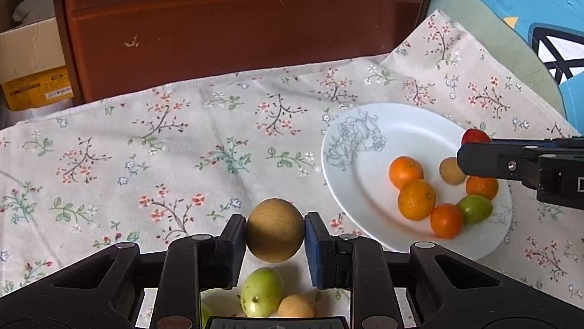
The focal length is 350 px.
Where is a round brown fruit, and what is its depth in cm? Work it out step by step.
Position in the image: (276, 229)
Edge pixels: (275, 198), (275, 262)
Size in pixels = 262 - 198 = 64 px
Actual size ≈ 2.7 cm
Distance from the camera = focal length · actual size / size in pixels = 350 · 2.7 / 64 = 14.8 cm
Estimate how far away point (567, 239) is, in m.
0.28
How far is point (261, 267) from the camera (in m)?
0.25
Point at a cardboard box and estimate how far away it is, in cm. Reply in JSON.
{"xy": [28, 62], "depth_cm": 38.6}
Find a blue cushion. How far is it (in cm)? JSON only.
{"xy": [536, 1], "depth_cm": 29.3}
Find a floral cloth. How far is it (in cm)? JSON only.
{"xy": [165, 151], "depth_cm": 31.3}
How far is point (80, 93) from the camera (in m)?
0.34
